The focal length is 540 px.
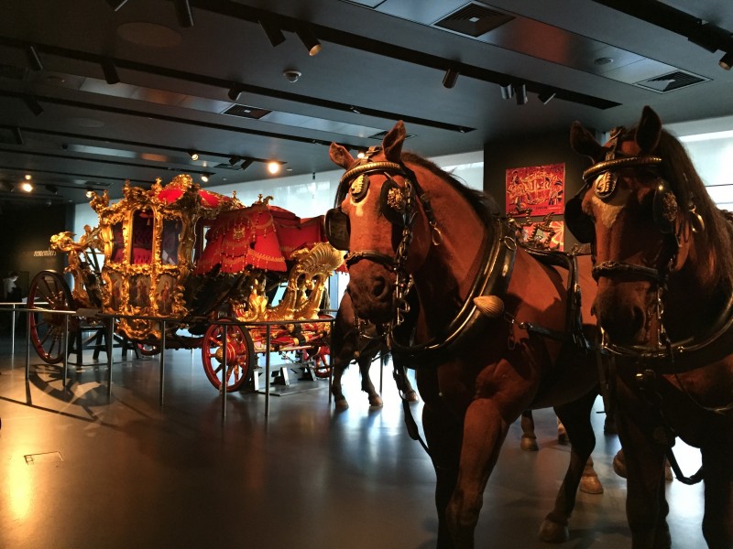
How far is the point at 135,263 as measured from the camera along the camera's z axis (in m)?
6.22

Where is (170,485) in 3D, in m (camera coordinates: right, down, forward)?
(-1.18, 1.27, 3.22)

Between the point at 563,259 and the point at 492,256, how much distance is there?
0.57 metres

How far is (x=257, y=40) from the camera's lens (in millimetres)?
4695

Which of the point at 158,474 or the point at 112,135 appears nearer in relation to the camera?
the point at 158,474

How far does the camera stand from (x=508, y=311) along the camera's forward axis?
6.00 ft

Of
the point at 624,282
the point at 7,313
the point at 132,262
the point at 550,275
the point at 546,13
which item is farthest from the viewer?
the point at 7,313

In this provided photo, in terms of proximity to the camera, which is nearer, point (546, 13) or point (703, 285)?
point (703, 285)

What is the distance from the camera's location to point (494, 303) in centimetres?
171

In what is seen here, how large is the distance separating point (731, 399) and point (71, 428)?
4.62 meters

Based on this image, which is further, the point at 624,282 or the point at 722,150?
the point at 722,150

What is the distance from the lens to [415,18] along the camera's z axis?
4.21m

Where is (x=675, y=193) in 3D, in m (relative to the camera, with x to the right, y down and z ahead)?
(0.84, -0.22, 1.46)

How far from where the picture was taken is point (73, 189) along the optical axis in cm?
1224

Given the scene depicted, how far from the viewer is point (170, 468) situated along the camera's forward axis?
351cm

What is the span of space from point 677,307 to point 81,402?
5528 millimetres

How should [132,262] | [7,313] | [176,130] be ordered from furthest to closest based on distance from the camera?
[7,313]
[176,130]
[132,262]

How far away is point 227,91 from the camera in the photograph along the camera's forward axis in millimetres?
5996

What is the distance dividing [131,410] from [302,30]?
377cm

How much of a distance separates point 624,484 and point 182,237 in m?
4.89

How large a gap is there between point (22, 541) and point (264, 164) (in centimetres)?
798

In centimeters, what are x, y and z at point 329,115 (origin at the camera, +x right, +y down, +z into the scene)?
(-47, -202, 682)

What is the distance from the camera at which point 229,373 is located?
19.6 feet
